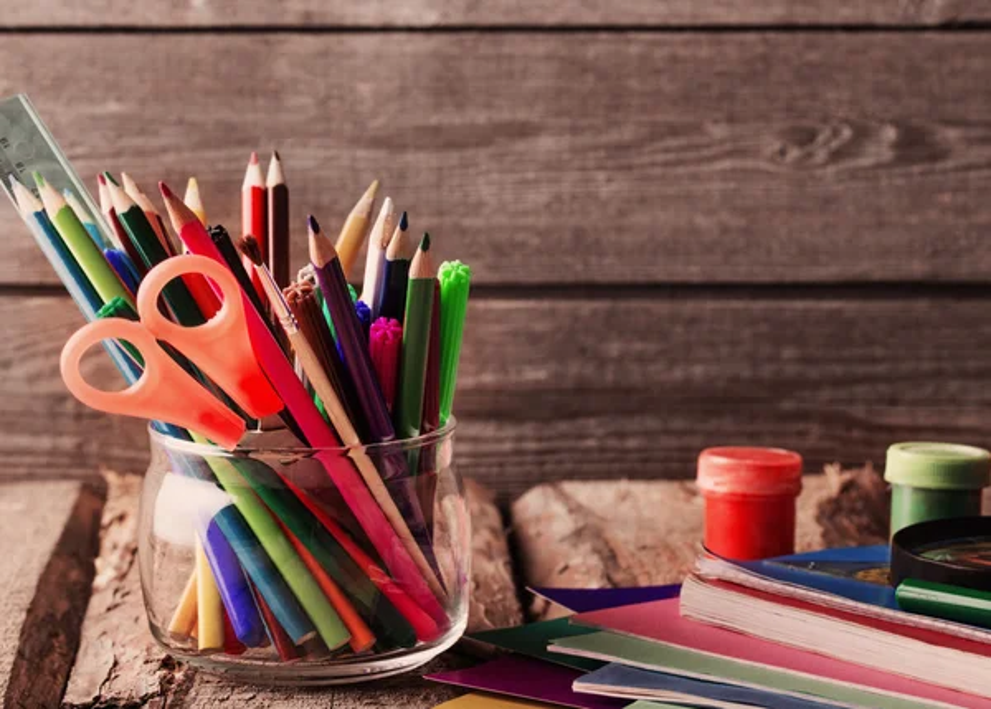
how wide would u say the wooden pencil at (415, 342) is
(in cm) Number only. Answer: 0.8
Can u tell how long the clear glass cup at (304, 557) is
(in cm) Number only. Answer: 10.7
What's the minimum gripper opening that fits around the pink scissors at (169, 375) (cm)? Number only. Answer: 6.7
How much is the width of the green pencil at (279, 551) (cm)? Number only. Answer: 0.8
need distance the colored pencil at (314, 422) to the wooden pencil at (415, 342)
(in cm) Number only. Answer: 4.1
